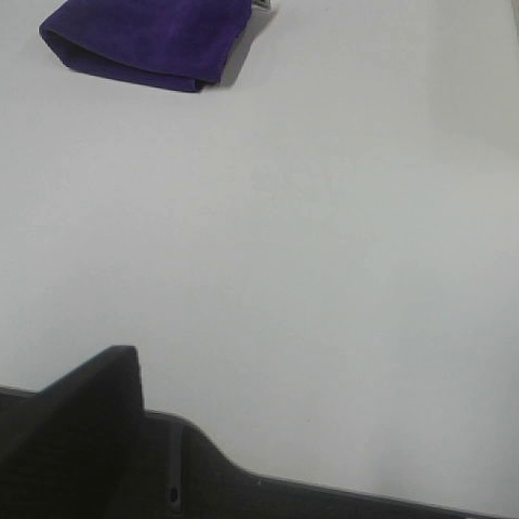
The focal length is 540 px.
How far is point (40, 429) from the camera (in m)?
0.08
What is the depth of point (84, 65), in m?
0.52
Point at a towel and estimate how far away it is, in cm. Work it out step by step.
Pixel: (148, 39)
Endpoints: (48, 46), (233, 46)
Apparent size = 233 - 48 = 185 px
Physical size: about 17.0 cm
Depth = focal length * physical size / apparent size = 540 * 17.0 / 185 = 49.6 cm
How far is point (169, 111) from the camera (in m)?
0.49
